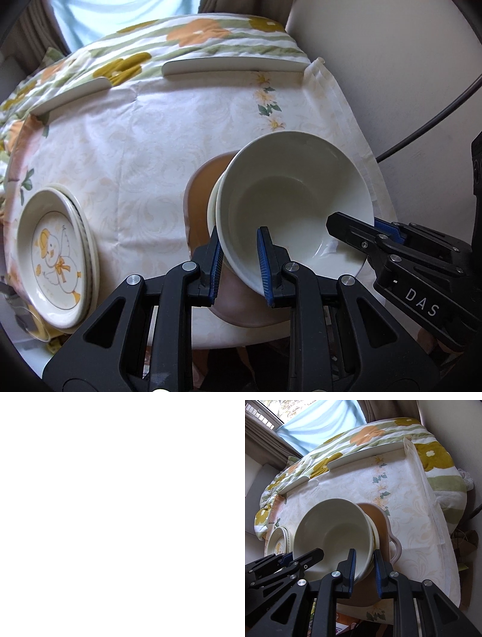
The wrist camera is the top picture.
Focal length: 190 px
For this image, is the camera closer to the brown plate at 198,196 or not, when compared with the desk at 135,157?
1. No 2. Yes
2.
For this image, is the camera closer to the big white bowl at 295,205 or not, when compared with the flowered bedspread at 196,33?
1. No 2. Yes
2.
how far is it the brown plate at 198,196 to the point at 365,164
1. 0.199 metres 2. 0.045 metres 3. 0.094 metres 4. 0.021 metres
1.
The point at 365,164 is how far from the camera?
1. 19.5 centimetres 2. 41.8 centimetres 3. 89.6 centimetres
1.
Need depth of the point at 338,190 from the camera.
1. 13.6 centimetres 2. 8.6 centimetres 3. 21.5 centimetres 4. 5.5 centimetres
1.
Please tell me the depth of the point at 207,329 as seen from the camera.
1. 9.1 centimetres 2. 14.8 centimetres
2.
